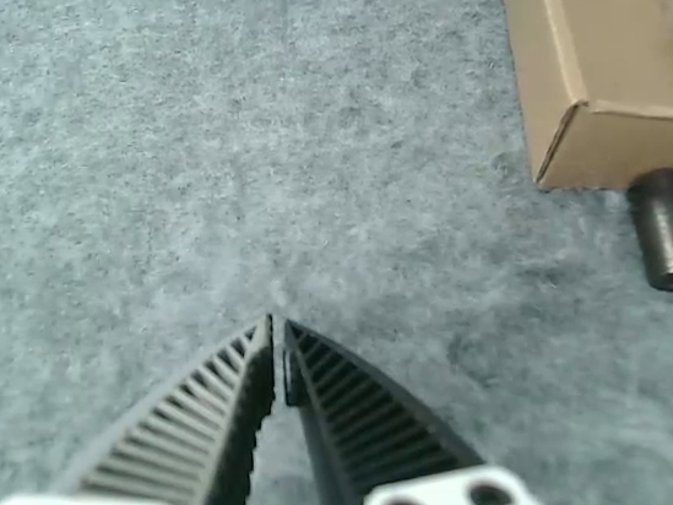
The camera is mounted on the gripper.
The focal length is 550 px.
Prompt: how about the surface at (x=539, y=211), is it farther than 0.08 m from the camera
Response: yes

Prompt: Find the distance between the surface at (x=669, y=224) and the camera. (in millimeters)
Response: That's 167 mm.

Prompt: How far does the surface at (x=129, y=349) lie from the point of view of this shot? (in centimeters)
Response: It's roughly 17.1 cm from the lens.

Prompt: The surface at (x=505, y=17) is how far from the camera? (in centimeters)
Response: 21.3 cm.

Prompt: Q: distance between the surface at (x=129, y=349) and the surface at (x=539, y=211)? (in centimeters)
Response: Around 13.8 cm.

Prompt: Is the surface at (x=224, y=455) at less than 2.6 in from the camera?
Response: no

